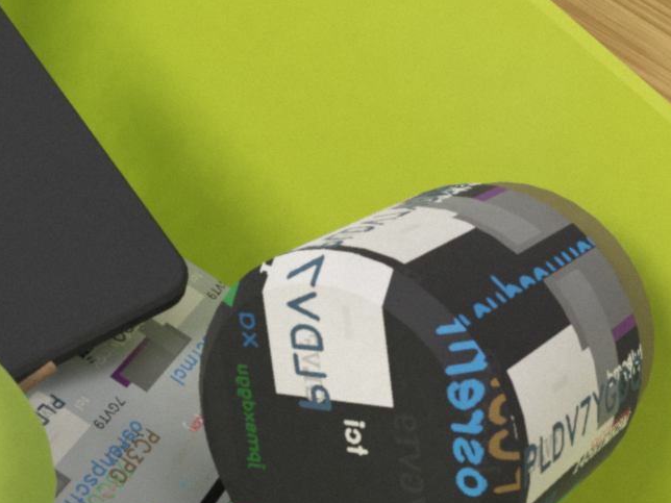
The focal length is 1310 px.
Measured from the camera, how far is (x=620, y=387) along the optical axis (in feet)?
1.056

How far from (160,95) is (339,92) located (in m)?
0.097

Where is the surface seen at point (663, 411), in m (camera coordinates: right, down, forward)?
(0.100, 0.049, 0.401)

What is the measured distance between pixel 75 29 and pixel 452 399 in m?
0.303

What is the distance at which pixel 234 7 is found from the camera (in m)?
0.453

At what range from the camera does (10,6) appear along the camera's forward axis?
1.739 feet

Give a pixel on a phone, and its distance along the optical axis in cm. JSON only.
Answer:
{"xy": [8, 187], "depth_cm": 36.3}

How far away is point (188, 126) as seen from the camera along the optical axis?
501mm

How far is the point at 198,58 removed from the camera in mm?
478

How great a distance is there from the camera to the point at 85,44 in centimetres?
52.3

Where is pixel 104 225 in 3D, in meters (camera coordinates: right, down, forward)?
(-0.064, -0.007, 0.362)

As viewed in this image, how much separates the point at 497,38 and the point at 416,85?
0.038 metres

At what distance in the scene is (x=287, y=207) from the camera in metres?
0.482

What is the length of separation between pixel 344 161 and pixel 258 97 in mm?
42

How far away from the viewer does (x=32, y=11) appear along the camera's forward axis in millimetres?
538

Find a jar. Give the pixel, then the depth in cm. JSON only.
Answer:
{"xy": [425, 379], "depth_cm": 27.8}
